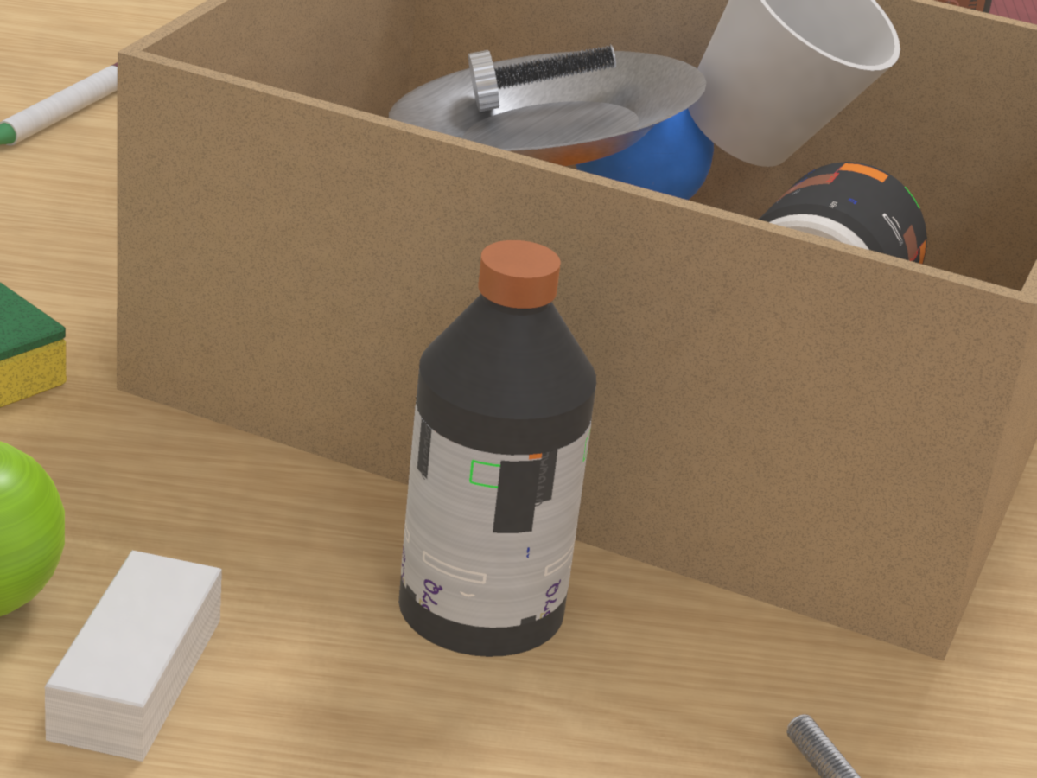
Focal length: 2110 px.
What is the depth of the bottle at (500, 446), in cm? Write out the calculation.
Physical span ≈ 17.0 cm
Opposite edges: (481, 655), (520, 240)
Span in pixels = sqrt((520 - 481)^2 + (655 - 240)^2) = 417 px
Distance = focal length * physical span / span in pixels = 2110 * 17.0 / 417 = 86.0 cm
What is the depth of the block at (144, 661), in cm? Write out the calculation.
Physical span ≈ 4.5 cm
Opposite edges: (83, 627), (185, 683)
Span in pixels = sqrt((185 - 83)^2 + (683 - 627)^2) = 116 px
Distance = focal length * physical span / span in pixels = 2110 * 4.5 / 116 = 81.9 cm
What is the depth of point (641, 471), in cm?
89.5
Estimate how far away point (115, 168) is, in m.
1.192
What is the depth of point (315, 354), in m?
0.936
